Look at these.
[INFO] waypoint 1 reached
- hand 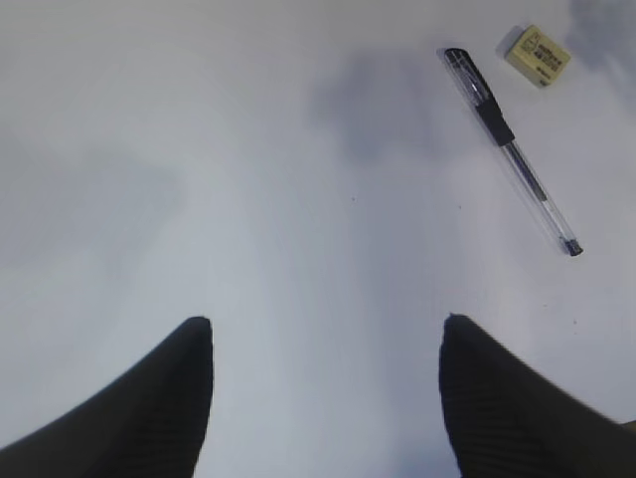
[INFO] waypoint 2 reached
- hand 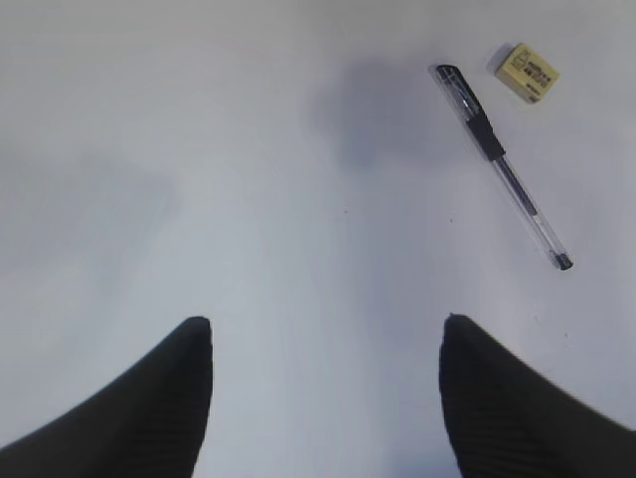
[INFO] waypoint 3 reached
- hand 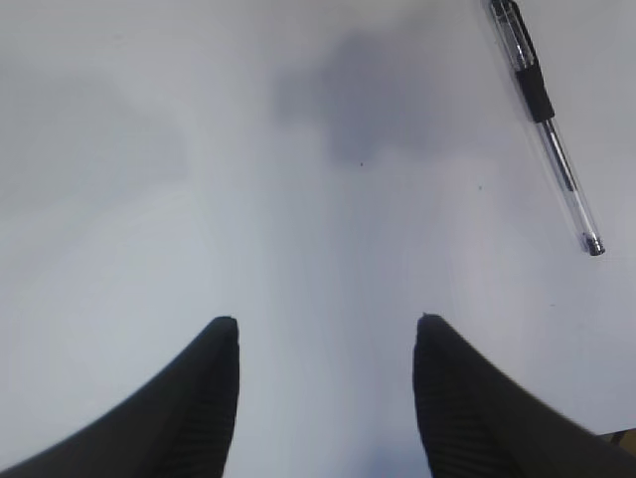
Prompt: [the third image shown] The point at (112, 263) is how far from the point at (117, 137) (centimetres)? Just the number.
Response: 6.3

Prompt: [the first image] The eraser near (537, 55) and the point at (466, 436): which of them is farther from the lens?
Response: eraser near (537, 55)

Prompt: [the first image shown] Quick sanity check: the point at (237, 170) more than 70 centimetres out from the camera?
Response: no

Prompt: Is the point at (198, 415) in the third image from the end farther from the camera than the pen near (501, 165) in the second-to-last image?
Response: no

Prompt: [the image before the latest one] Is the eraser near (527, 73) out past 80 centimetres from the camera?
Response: no

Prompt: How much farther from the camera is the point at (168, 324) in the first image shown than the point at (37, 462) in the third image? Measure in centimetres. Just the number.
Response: 23.2

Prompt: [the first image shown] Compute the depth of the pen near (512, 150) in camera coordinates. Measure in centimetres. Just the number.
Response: 30.9

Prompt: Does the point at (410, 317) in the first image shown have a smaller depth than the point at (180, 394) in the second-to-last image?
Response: no

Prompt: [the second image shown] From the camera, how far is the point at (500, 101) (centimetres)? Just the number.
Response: 31.5

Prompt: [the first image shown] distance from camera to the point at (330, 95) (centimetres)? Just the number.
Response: 30.3

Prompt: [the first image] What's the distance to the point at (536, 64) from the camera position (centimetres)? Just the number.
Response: 30.0

